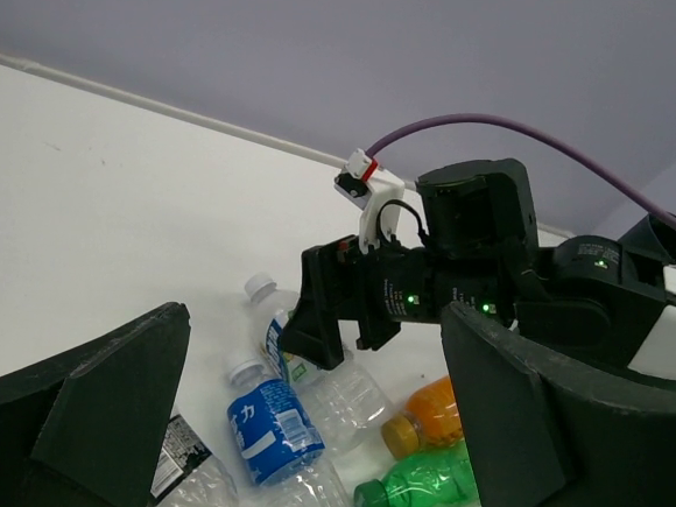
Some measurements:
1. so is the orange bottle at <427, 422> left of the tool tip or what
No.
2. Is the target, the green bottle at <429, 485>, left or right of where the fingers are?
Right.
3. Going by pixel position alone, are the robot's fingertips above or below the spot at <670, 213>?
Below.
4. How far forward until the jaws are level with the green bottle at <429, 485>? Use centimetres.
Approx. 1.8 centimetres.
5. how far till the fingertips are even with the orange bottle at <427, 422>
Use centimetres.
Approx. 7.7 centimetres.
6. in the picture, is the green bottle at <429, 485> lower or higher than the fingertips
Lower.
